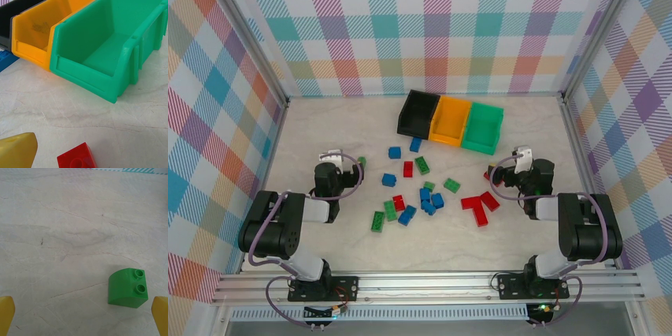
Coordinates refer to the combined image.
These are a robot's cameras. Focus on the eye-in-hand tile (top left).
**Question:** Needed: the hand-frame displacement taking the fingertips to the green plastic bin seen at 109,47. [inches] Round it.
**Answer:** To get to the green plastic bin seen at 109,47: 0 inches right, 1 inch up and 8 inches forward.

**Question:** Follow the gripper's pointing line: does it get within 2 inches of the red studded plastic brick seen at 78,163? (yes/no)
**Answer:** No.

**Question:** what depth is the red studded plastic brick seen at 78,163 at
[inches] Round it.
**Answer:** 5 inches from the camera.

